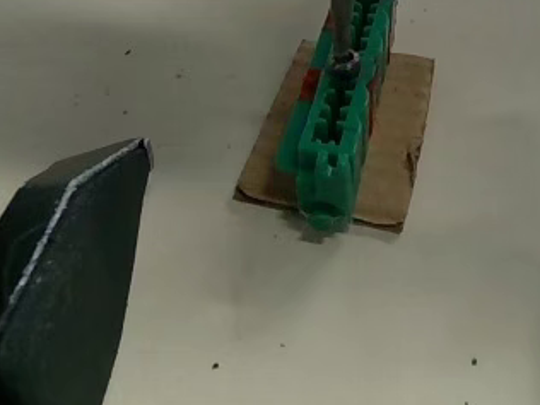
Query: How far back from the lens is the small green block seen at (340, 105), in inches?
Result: Looks like 4.4 in.
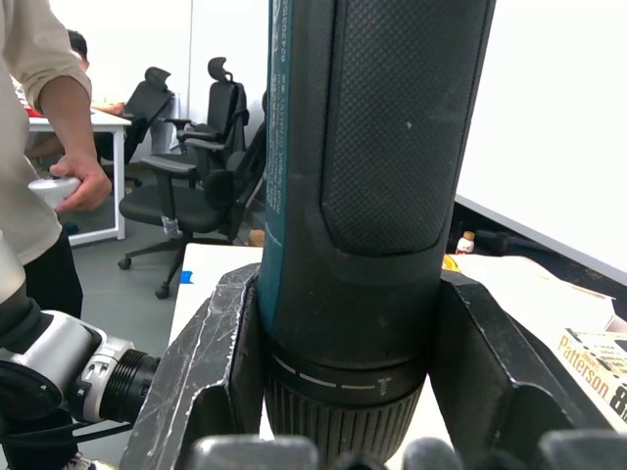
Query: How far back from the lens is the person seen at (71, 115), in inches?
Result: Looks like 25.4 in.
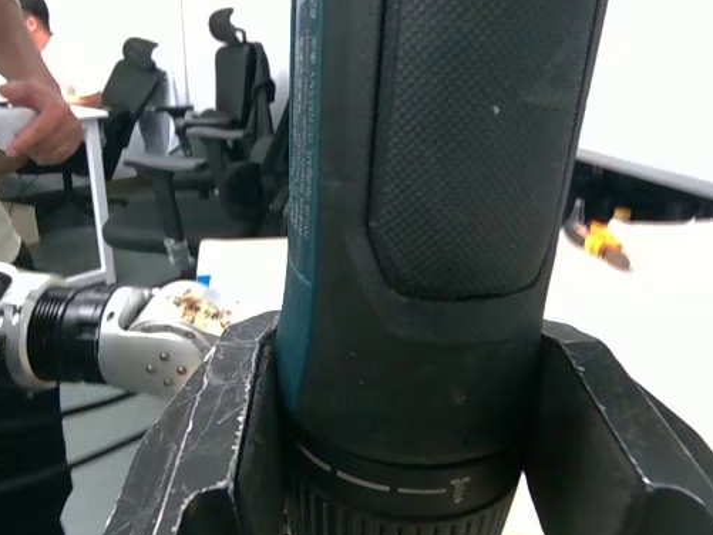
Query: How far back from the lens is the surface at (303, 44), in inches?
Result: Looks like 2.5 in.
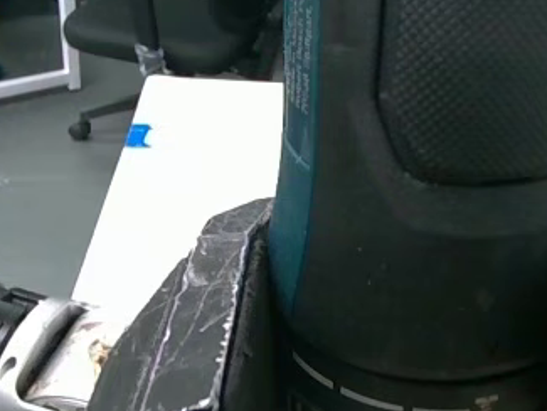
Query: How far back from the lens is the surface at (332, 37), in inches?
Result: Looks like 2.4 in.
